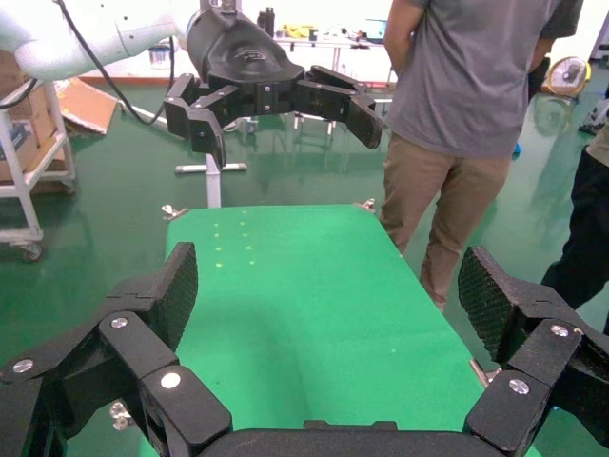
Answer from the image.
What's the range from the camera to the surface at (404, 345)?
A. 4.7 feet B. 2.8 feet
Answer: B. 2.8 feet
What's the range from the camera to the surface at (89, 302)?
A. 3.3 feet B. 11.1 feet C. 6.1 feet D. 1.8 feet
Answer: C. 6.1 feet
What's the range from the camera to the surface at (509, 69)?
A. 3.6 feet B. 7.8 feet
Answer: A. 3.6 feet
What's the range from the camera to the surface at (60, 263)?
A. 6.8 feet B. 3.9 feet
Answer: A. 6.8 feet
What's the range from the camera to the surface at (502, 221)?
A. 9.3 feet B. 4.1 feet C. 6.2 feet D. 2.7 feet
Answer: A. 9.3 feet
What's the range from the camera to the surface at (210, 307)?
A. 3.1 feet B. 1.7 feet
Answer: A. 3.1 feet
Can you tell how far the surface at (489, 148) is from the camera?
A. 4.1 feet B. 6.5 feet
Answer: A. 4.1 feet
